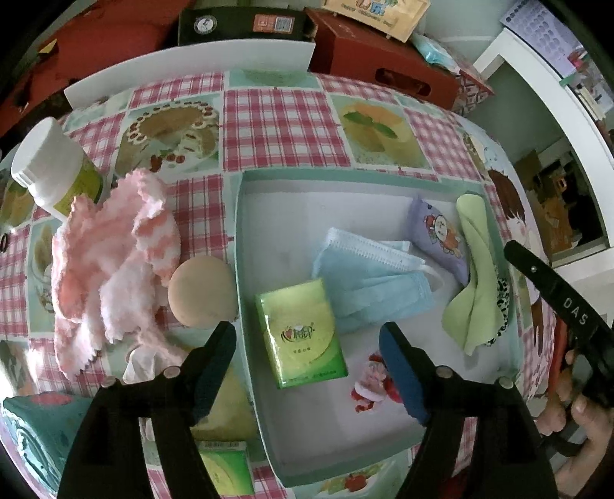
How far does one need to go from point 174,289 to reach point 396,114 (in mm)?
331

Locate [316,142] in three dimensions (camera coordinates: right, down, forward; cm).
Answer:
(1.1, -12.2, 21.3)

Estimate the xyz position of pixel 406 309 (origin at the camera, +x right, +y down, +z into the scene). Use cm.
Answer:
(7.4, 3.4, 16.0)

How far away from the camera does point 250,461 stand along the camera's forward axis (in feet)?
0.434

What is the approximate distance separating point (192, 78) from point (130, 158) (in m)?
0.133

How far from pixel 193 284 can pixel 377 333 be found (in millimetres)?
141

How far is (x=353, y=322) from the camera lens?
0.512ft

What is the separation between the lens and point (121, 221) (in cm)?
12.8

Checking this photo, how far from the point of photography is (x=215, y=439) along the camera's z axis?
0.429 feet

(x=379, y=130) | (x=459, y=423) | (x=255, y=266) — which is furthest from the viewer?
(x=379, y=130)

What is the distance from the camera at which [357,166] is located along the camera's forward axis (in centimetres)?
21.7

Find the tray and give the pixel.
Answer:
(246, 269)

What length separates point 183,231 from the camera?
16.5 cm

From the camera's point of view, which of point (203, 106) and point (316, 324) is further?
point (203, 106)

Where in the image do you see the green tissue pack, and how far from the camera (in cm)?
(301, 333), 13.4 cm

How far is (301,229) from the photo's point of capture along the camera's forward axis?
0.602 feet

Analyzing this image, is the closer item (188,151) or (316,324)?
(316,324)

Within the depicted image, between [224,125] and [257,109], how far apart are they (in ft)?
0.137

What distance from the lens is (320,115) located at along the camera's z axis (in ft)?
0.736
